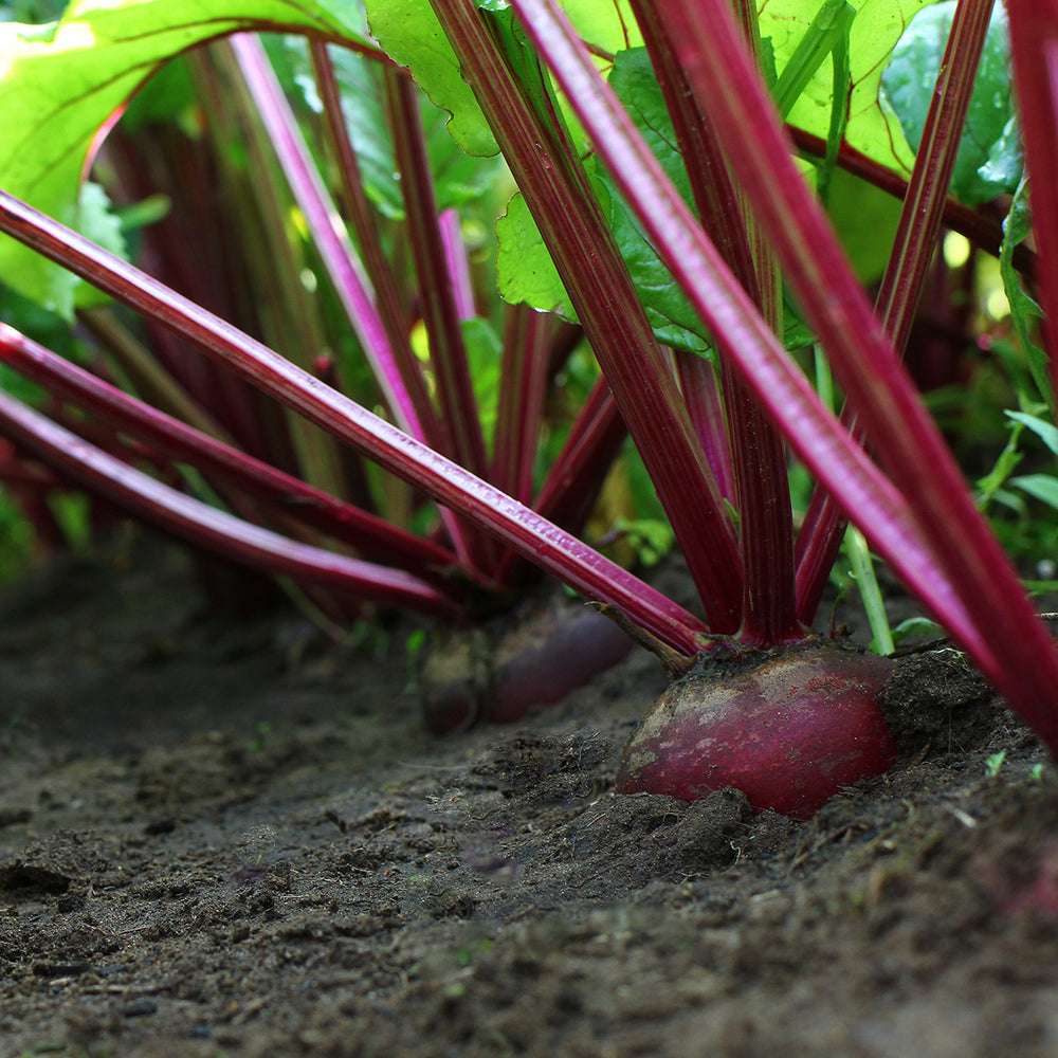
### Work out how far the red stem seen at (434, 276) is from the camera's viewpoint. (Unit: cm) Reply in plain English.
Somewhere near 52.6 centimeters.

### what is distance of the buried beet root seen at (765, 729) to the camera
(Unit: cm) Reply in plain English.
Around 37.9 centimeters.

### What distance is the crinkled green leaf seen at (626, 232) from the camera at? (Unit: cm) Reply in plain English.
41.3 centimeters from the camera.

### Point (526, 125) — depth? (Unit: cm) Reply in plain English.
Close to 38.7 centimeters.

